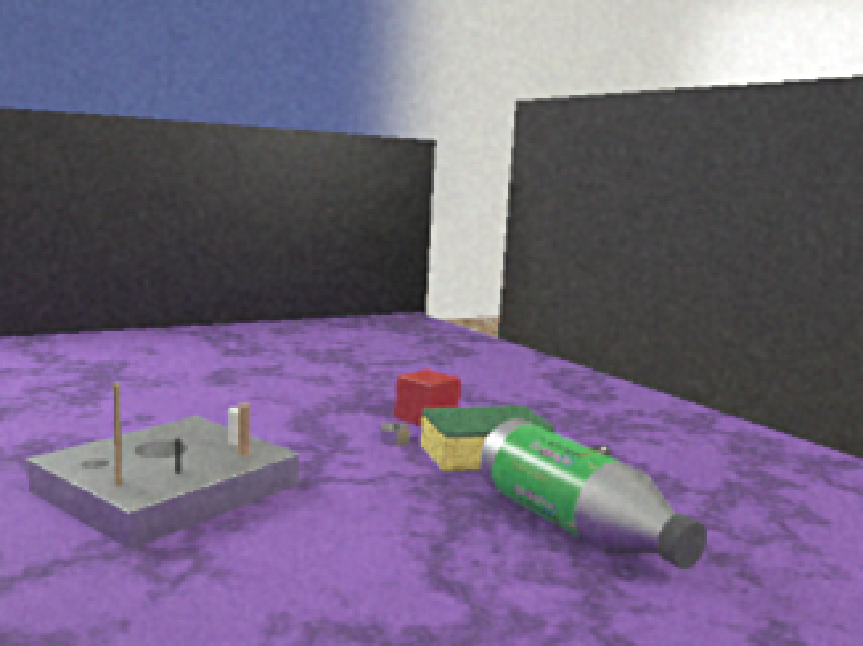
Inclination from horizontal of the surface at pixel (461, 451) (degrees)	89
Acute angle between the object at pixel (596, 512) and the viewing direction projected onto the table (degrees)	35
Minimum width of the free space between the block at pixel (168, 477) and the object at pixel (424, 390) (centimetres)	17.8
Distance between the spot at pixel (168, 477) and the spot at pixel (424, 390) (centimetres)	27.7
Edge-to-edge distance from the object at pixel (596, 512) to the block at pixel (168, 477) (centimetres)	13.8
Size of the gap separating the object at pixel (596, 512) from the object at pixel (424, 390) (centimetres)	14.6
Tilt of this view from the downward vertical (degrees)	79
